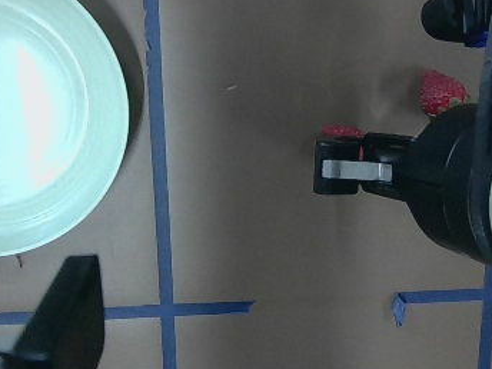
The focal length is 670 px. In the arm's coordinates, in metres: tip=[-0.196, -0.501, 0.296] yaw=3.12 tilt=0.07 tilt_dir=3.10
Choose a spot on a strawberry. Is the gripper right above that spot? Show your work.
Strawberry: pixel (444, 92)
Where the gripper would land: (249, 75)
Error right in the image ≈ 0.124 m
Error up in the image ≈ -0.010 m
Image right, in the arm's axes = (cos(yaw), sin(yaw)) = (cos(3.12), sin(3.12)) = (-1.000, 0.022)
Image up, in the arm's axes = (-sin(yaw), cos(yaw)) = (-0.022, -1.000)
Move = error right × image right + error up × image up = 0.124 × (-1.000, 0.022) + (-0.010) × (-0.022, -1.000) = (-0.124, 0.013) m
Target = tip + move = (-0.196, -0.501) + (-0.124, 0.013) = (-0.320, -0.488) m
Length of the move = √((-0.124)² + 0.013²) = 0.125 m
Lined up (within 0.02 m)? 0.125 ≥ 0.02, so no
